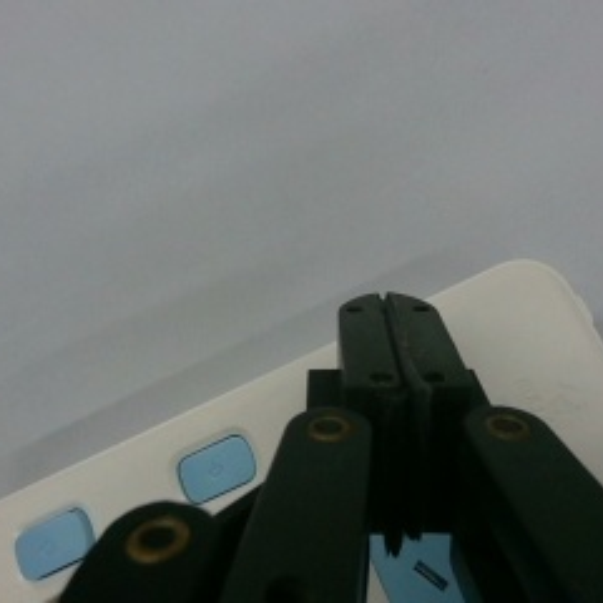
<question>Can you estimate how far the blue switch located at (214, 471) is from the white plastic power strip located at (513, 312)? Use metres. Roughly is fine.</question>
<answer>Approx. 0.08 m</answer>
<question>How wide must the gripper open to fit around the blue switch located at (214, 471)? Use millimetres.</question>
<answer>Approx. 11 mm</answer>
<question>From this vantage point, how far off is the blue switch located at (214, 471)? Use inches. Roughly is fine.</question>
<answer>Approx. 5 in</answer>
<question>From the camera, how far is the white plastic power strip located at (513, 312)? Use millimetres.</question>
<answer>Approx. 126 mm</answer>
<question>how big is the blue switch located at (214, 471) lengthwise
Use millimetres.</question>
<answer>Approx. 18 mm</answer>
